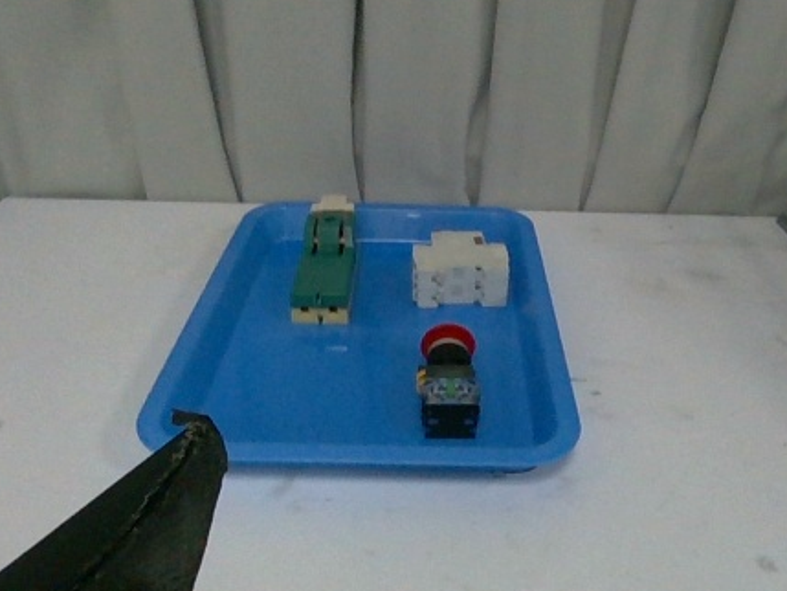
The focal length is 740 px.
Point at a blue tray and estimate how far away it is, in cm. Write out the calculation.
Pixel: (241, 379)
Edge pixels: (184, 331), (560, 342)
Apparent span = √((560 − 184)² + (342 − 331)²) = 376 px
Real span ≈ 25.6 cm
Depth = focal length × real span ÷ apparent span = 740 × 25.6 ÷ 376 = 50.4 cm
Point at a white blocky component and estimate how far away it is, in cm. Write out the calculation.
Pixel: (459, 268)
Edge pixels: (413, 268), (509, 268)
Apparent span = 509 − 413 = 96 px
Real span ≈ 7.4 cm
Depth = focal length × real span ÷ apparent span = 740 × 7.4 ÷ 96 = 57.0 cm
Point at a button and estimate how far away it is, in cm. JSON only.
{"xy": [444, 373], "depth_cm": 46.4}
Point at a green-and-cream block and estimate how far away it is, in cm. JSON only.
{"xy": [325, 272], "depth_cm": 56.5}
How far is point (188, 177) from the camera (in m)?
0.705
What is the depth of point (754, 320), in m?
0.591
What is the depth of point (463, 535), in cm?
40.2
